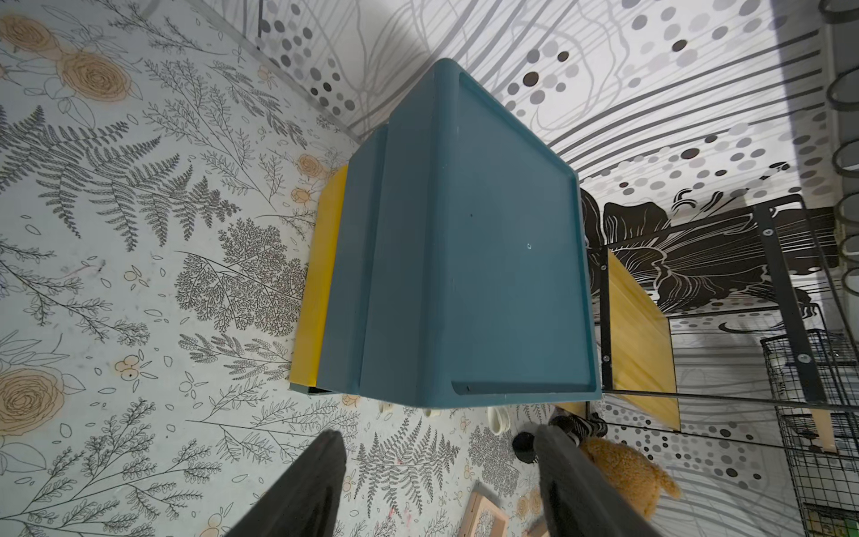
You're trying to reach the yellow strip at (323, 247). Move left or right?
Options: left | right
left
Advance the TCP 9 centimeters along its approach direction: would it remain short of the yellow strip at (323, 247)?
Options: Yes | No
Yes
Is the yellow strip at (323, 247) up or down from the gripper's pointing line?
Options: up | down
down
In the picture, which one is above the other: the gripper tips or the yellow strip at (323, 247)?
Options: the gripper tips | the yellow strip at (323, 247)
the yellow strip at (323, 247)
